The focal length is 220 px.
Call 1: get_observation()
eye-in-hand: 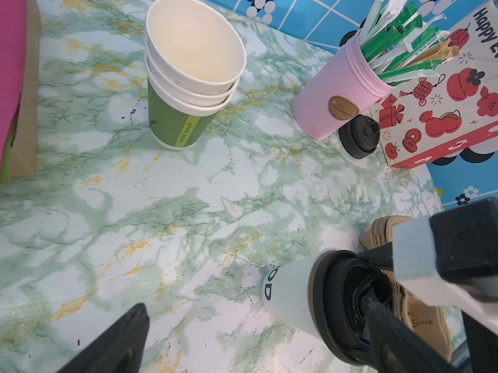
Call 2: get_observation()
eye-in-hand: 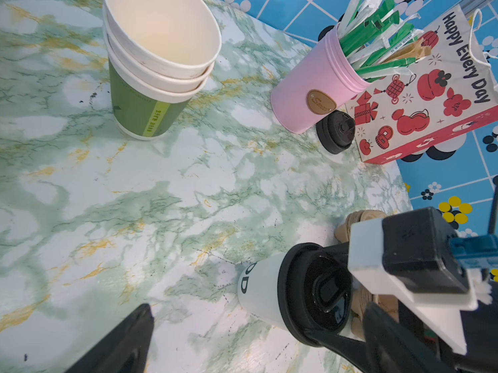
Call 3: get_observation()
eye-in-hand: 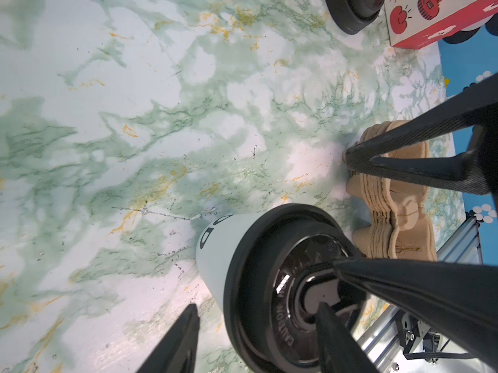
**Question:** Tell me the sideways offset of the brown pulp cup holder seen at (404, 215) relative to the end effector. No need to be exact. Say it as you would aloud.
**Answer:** Right eighteen centimetres.

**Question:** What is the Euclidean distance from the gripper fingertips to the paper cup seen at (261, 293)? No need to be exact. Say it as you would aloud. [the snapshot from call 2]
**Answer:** Fifteen centimetres.

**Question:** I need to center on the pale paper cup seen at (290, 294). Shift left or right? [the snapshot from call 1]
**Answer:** Right.

